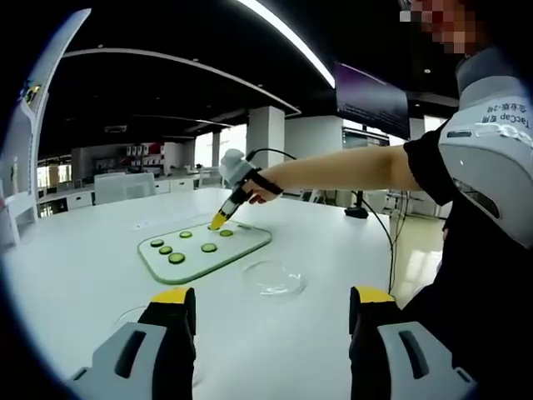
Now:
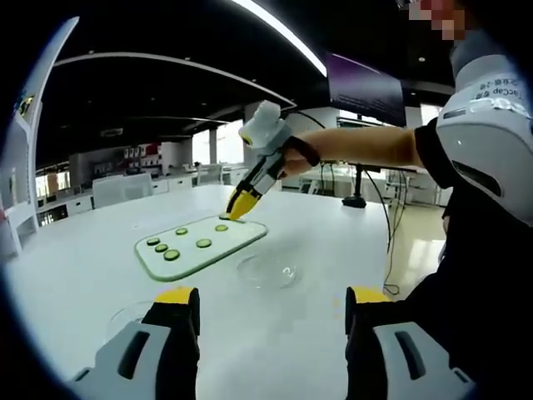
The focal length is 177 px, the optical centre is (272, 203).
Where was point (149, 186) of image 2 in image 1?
[152, 185]
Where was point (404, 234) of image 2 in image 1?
[403, 245]
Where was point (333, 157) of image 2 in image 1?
moved
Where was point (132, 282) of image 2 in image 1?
[136, 284]
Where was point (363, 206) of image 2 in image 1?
[365, 216]
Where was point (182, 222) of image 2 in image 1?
[186, 224]
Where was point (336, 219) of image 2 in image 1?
[338, 228]
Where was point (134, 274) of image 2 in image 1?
[137, 275]
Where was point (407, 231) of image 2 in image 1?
[407, 242]
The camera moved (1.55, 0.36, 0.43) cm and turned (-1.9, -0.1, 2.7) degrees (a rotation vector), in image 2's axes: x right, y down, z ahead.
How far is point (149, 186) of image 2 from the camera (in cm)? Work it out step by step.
In image 1: (152, 185)
Lens distortion: too large to triangulate
Estimated depth ≈ 96.3 cm
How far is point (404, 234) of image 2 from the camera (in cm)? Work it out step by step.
In image 1: (403, 245)
Lens distortion: too large to triangulate
Estimated depth ≈ 211.5 cm
